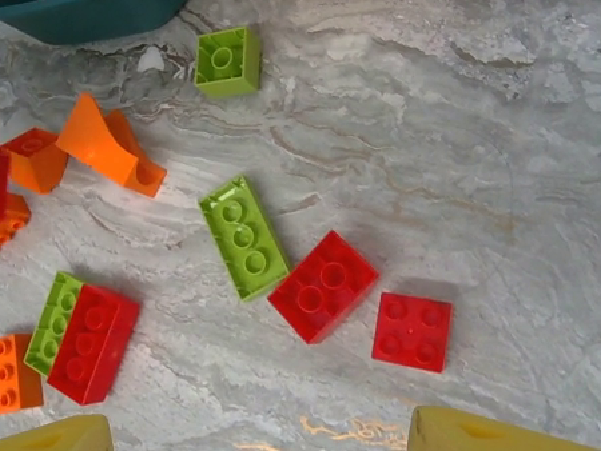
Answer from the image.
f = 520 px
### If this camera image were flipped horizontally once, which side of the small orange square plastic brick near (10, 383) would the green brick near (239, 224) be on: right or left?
left

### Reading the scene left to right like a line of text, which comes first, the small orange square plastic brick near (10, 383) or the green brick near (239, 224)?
the small orange square plastic brick

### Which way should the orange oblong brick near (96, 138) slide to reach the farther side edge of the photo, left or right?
right

